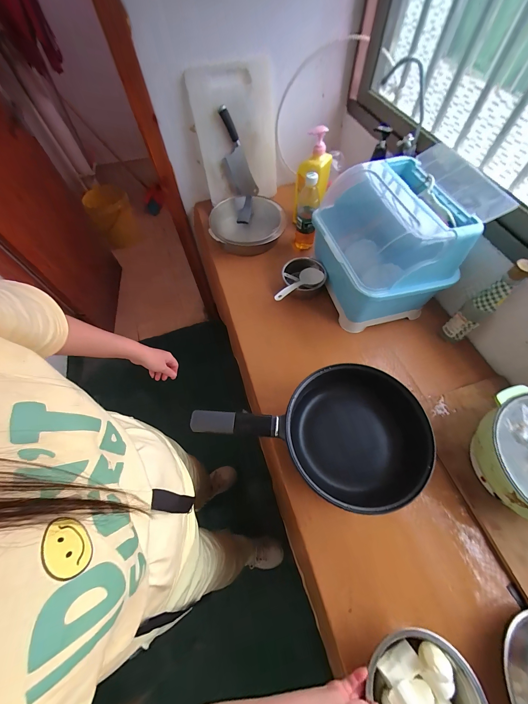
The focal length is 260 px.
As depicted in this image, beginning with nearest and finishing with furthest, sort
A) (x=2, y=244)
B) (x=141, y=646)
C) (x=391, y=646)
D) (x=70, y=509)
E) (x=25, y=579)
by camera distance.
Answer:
(x=25, y=579) → (x=70, y=509) → (x=141, y=646) → (x=391, y=646) → (x=2, y=244)

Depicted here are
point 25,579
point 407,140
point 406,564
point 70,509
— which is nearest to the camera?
point 25,579

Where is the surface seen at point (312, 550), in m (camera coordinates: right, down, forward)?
(0.096, 0.398, 0.527)

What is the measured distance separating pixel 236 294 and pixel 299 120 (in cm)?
62.1

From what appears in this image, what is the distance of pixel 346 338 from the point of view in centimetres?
76.1

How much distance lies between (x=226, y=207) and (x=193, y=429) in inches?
31.18

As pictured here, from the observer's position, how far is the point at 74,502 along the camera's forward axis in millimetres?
196

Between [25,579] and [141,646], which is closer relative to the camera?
[25,579]

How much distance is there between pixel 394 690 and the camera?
39.3 centimetres

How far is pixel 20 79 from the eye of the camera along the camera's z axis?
4.687 feet

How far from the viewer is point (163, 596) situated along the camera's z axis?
371 mm

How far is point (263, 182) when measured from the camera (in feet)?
3.299

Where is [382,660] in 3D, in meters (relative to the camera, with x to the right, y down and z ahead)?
(0.191, 0.496, 0.423)

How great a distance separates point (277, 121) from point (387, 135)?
35.4 centimetres

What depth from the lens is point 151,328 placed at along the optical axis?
1751 mm

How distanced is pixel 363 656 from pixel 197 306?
5.421 feet

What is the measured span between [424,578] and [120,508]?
56.3cm

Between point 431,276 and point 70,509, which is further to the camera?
point 431,276

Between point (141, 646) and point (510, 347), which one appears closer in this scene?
point (141, 646)

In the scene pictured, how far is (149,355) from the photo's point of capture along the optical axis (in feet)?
1.868

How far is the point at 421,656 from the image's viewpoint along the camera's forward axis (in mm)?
409

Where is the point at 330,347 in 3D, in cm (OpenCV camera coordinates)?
(19.8, -1.4, 77.9)

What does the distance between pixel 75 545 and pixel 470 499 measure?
26.80 inches
